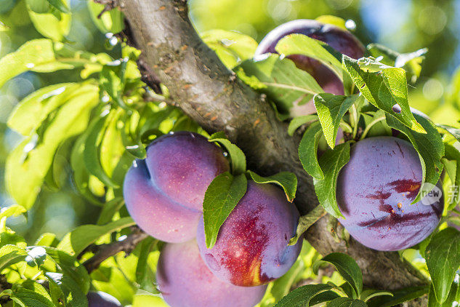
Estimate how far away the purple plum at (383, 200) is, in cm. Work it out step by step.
Opposite edges: (389, 136), (389, 251)
True size ~ 5.0 cm
Apparent size = 251 - 136 = 115 px
Focal length ~ 3180 px
Depth = focal length * true size / apparent size = 3180 * 5.0 / 115 = 138.3 cm
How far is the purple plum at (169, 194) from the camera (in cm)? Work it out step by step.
Opposite edges: (197, 133), (148, 235)
True size ~ 5.0 cm
Apparent size = sqrt((197 - 148)**2 + (235 - 133)**2) = 113 px
Depth = focal length * true size / apparent size = 3180 * 5.0 / 113 = 140.7 cm
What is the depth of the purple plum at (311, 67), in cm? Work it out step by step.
Opposite edges: (255, 57), (365, 49)
True size ~ 5.0 cm
Apparent size = sqrt((365 - 255)**2 + (57 - 49)**2) = 110 px
Depth = focal length * true size / apparent size = 3180 * 5.0 / 110 = 144.5 cm
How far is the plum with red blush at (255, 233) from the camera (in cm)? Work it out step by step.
Opposite edges: (210, 271), (294, 205)
True size ~ 4.7 cm
Apparent size = sqrt((294 - 210)**2 + (271 - 205)**2) = 107 px
Depth = focal length * true size / apparent size = 3180 * 4.7 / 107 = 139.7 cm
